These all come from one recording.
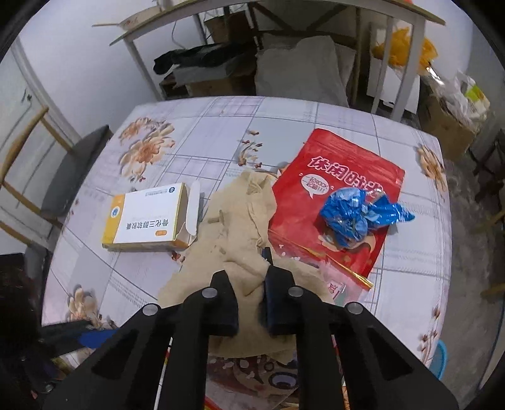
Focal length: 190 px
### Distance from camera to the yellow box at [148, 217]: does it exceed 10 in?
No

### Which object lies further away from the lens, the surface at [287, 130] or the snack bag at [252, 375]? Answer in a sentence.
I'd go with the surface at [287, 130].

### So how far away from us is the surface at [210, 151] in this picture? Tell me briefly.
About 10.7 in.

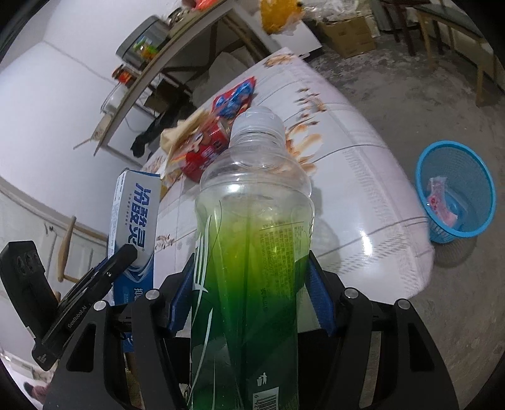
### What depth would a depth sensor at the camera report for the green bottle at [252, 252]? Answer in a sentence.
I'd estimate 3.5 in.

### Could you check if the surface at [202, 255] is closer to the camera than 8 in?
Yes

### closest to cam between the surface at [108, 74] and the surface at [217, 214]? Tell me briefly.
the surface at [217, 214]

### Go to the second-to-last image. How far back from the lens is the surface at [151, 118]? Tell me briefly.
About 14.8 in from the camera.

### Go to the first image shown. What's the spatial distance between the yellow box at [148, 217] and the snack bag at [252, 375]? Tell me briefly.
Best guess: 7.6 in.

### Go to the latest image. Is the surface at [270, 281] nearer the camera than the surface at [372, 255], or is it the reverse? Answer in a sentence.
The surface at [270, 281] is nearer.

